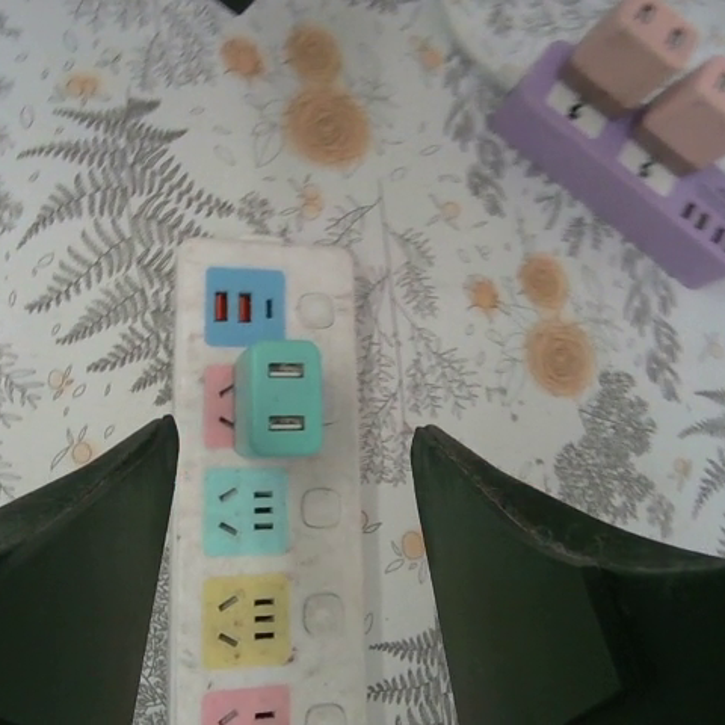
tool tip to the small teal square plug:
5 cm.
the purple power strip offset from gripper (L/R):
16 cm to the right.
end effector to the purple power strip axial:
20 cm.
